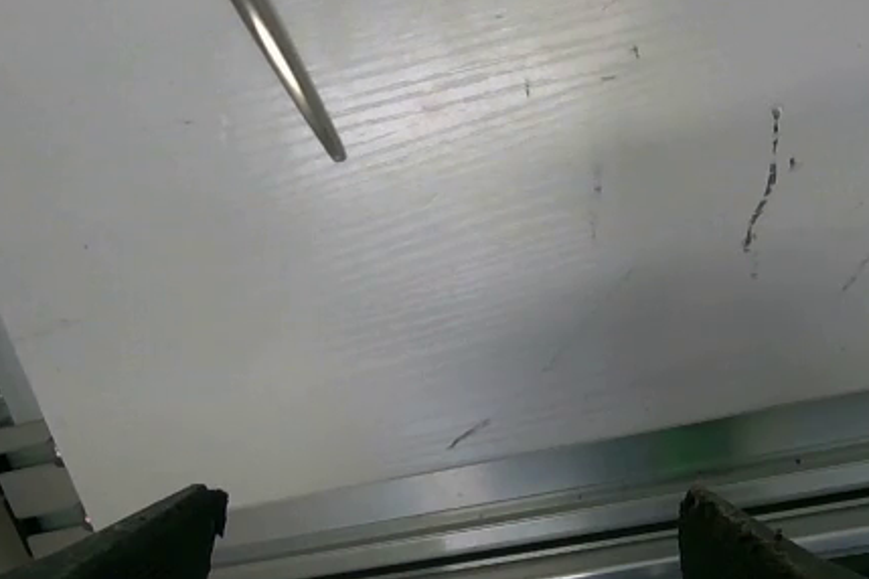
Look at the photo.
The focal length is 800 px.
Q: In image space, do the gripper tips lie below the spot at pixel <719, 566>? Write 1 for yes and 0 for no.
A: 0
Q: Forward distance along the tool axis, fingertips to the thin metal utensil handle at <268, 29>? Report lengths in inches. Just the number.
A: 6.1
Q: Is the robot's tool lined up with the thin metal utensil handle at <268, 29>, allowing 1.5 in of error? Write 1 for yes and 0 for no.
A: 0
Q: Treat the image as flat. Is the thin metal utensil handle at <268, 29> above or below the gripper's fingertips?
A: above
